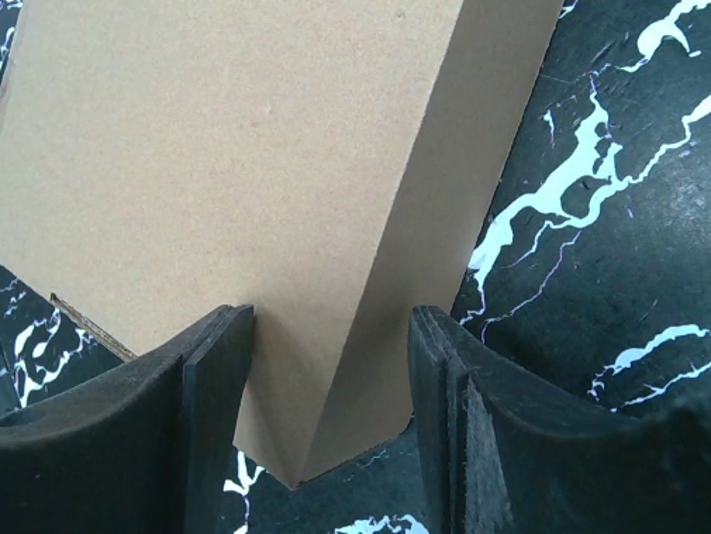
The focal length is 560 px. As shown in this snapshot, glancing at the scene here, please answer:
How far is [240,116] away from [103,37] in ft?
0.236

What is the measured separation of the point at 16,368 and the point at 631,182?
340 millimetres

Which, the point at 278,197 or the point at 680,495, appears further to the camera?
the point at 278,197

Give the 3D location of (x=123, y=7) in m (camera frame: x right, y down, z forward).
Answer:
(-0.076, -0.085, 0.178)

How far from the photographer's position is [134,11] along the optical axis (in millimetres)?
175

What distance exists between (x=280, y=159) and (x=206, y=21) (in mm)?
51

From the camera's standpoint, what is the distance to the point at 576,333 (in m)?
0.164

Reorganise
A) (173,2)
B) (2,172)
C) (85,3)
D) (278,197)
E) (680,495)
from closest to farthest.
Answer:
(680,495) < (278,197) < (173,2) < (85,3) < (2,172)

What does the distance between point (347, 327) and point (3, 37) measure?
347 millimetres

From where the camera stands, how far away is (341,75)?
0.439 feet

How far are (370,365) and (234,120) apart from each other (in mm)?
76

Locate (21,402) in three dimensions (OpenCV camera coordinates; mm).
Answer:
(-196, 79, 324)

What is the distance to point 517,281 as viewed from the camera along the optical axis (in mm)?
173

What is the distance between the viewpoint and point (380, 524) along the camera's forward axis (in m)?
0.197

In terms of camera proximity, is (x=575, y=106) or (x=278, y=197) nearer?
(x=278, y=197)

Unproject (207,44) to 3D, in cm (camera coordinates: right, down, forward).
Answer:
(-4.2, -6.4, 15.7)

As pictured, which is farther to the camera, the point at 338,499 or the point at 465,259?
the point at 338,499

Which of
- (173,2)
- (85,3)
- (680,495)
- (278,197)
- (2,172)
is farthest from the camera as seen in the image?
(2,172)

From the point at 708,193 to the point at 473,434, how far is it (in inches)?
4.15

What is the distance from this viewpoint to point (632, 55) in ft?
0.515

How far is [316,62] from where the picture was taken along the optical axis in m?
0.137

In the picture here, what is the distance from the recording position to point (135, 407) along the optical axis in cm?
7.7

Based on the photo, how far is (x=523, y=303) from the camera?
0.172 meters
